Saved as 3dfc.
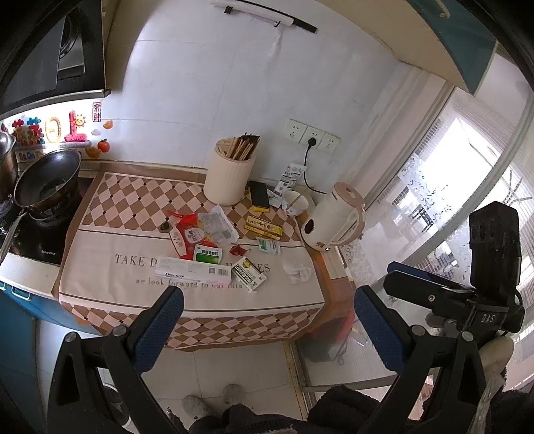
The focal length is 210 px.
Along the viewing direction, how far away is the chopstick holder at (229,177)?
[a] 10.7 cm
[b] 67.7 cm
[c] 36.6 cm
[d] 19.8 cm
[b] 67.7 cm
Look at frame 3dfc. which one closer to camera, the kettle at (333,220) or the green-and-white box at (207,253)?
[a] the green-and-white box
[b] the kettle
[a] the green-and-white box
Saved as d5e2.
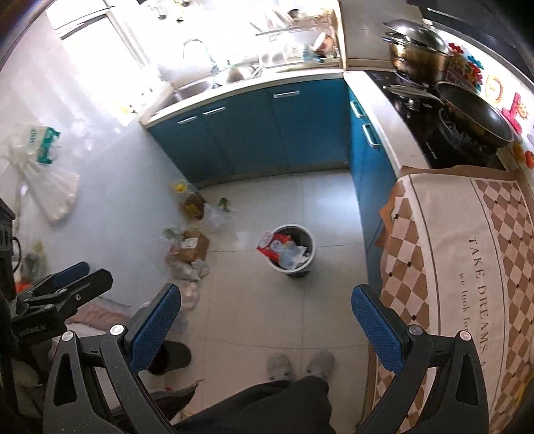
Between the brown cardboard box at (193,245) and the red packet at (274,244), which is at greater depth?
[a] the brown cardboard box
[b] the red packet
[a] the brown cardboard box
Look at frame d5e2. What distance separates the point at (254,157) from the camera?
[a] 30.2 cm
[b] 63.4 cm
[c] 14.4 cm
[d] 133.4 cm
[d] 133.4 cm
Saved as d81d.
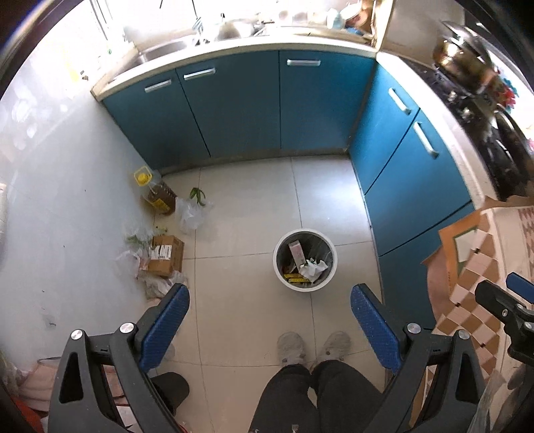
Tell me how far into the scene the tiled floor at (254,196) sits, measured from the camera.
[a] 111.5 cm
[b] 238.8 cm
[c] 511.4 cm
[a] 111.5 cm
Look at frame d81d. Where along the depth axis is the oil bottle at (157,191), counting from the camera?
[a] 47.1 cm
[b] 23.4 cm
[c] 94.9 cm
[c] 94.9 cm
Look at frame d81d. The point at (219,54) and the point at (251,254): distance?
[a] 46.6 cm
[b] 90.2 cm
[b] 90.2 cm
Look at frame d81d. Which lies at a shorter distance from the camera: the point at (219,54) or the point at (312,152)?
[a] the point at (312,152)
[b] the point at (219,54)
[b] the point at (219,54)
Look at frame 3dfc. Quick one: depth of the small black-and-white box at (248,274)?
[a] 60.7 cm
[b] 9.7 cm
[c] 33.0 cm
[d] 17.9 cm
[a] 60.7 cm
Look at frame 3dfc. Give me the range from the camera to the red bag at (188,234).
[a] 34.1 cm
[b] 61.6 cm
[b] 61.6 cm
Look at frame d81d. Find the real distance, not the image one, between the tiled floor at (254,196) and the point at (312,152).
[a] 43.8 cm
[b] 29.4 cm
[a] 43.8 cm
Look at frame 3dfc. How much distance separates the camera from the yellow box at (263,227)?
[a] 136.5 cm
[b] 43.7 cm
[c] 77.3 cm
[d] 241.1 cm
[c] 77.3 cm
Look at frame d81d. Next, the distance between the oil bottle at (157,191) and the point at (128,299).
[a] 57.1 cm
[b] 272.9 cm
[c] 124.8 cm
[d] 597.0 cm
[a] 57.1 cm
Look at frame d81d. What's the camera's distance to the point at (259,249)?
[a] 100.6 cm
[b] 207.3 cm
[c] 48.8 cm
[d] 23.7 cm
[a] 100.6 cm
